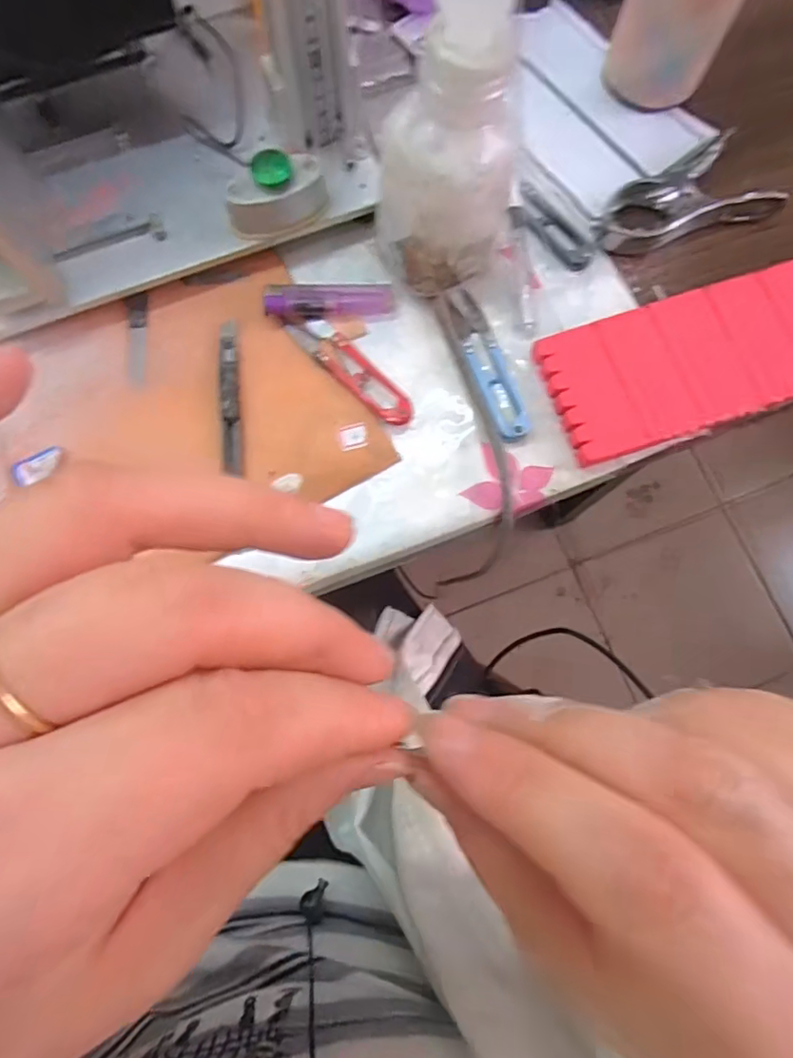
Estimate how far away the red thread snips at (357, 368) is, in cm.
33.1
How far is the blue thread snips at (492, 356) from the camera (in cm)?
33.6
